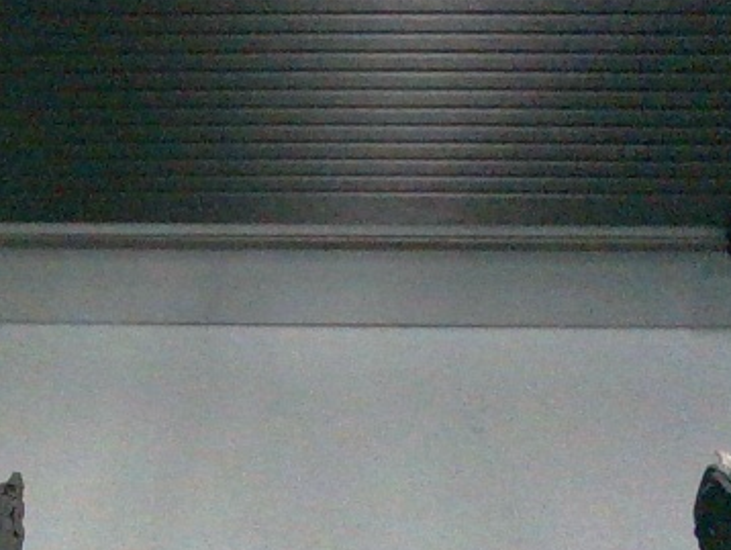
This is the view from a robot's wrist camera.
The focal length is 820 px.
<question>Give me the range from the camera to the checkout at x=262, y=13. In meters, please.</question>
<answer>0.929m</answer>
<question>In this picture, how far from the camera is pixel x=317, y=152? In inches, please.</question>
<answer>39.9in</answer>
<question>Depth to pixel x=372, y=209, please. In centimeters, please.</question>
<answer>111.4cm</answer>
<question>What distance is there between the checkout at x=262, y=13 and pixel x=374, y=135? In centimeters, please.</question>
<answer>19.5cm</answer>
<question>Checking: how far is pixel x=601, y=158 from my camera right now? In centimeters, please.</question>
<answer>113.2cm</answer>
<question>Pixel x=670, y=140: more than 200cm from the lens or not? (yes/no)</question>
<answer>no</answer>
